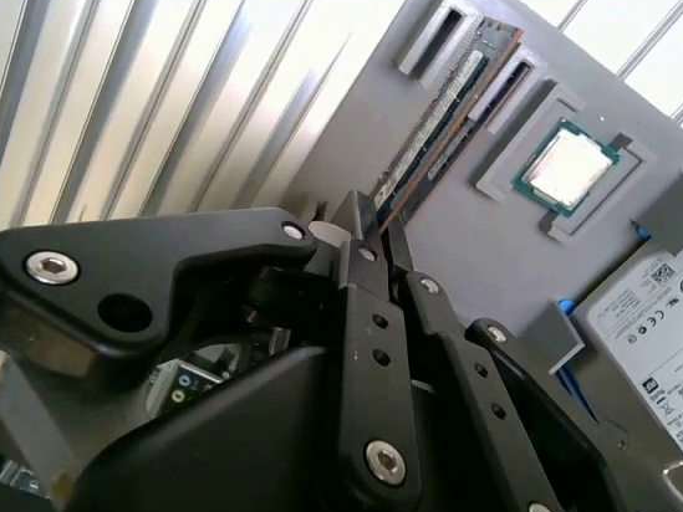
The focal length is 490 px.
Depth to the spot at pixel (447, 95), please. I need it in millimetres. Looks like 139 mm.
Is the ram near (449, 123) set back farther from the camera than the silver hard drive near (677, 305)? no
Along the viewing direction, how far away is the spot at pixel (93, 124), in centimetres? I'd estimate 23.9 cm.
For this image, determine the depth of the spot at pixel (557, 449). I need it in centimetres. The depth is 9.5 cm.
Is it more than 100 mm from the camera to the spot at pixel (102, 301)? no
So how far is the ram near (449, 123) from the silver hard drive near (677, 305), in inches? 6.4 in or so.
